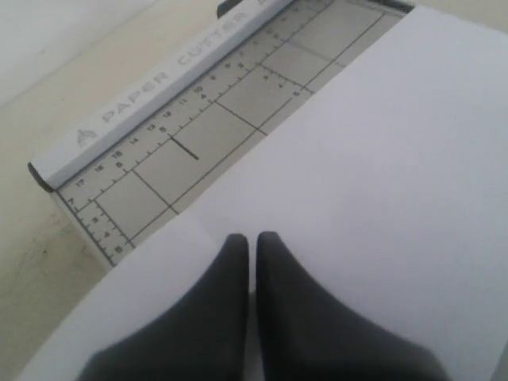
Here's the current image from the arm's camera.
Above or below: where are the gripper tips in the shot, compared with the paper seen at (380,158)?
Below
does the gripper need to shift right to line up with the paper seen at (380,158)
Yes
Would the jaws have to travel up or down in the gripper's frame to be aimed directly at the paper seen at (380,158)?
Up
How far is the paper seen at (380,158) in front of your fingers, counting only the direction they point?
0.033 meters
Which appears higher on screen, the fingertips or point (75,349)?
The fingertips
